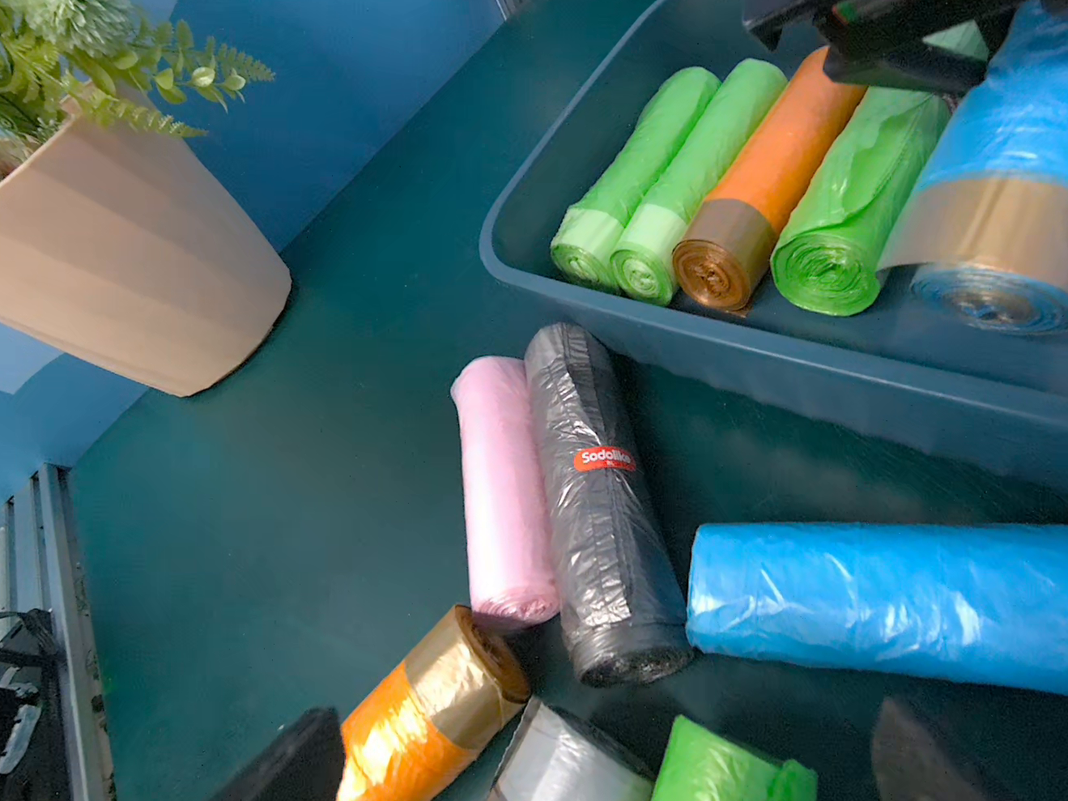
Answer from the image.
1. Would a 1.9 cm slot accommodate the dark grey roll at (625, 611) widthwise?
no
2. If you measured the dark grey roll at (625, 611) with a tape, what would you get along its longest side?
approx. 15.8 cm
